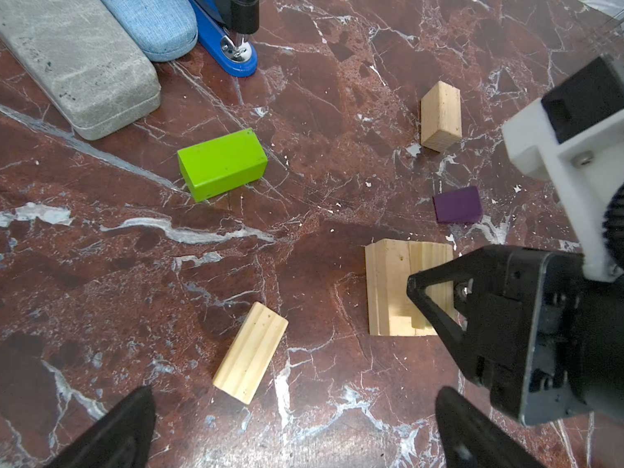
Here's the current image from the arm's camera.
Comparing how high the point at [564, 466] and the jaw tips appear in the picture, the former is lower.
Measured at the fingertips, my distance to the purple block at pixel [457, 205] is 277 mm.
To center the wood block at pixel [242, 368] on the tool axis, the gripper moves 37 mm left and 72 mm down.
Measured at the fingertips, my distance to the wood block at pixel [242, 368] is 113 mm.
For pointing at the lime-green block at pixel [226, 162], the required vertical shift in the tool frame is up.
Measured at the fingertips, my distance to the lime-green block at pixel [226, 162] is 168 mm.
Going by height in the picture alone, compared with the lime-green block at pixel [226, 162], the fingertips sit lower.
